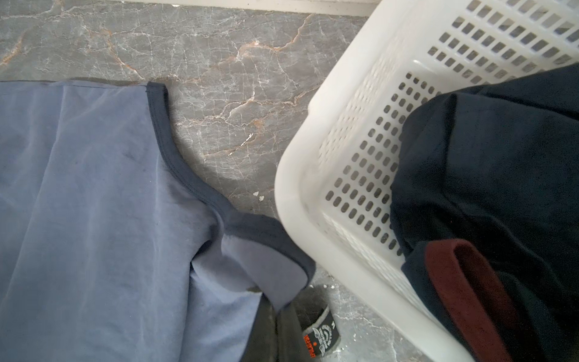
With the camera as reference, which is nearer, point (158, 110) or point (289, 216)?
point (289, 216)

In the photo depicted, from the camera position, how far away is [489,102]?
0.547 feet

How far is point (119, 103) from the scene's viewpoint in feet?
0.682

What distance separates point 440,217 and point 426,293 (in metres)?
0.072

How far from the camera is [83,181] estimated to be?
19.1 centimetres

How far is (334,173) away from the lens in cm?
21.9

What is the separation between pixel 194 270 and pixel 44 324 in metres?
0.139

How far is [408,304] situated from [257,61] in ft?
0.805

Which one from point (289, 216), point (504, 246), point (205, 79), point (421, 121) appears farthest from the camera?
point (205, 79)

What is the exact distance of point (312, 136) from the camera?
11.4cm

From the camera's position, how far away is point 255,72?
231mm

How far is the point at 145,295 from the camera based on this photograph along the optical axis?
17.3 centimetres

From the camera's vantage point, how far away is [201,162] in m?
0.212

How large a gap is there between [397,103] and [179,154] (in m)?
0.240

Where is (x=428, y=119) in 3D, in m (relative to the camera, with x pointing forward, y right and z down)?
(0.191, 0.124, -0.052)

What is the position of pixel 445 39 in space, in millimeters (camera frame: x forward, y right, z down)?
(224, 163, -139)

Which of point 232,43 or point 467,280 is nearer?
point 467,280

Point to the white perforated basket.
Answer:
[313,172]

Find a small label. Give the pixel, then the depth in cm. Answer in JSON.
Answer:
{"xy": [321, 333], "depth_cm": 19.8}
